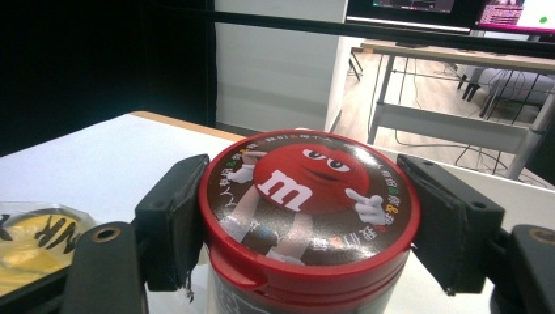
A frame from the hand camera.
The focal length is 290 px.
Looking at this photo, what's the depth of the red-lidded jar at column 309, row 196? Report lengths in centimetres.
6.9 centimetres
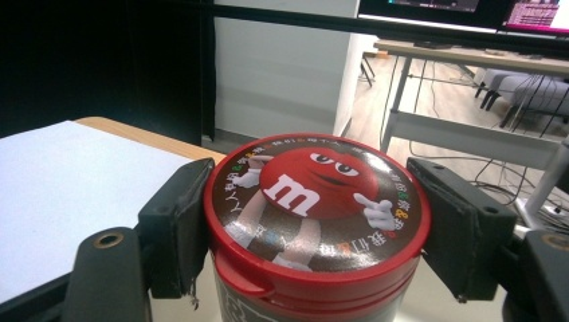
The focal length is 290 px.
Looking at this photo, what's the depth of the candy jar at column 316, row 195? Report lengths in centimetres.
7.2 centimetres
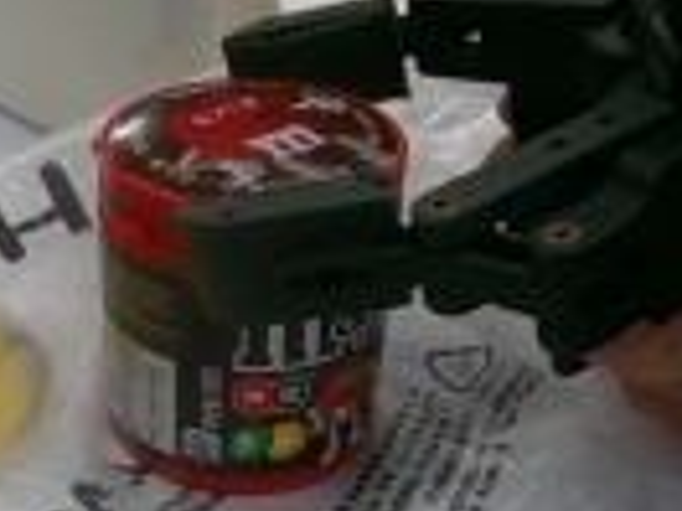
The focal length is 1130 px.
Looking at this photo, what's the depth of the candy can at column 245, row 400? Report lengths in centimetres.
23.6 centimetres
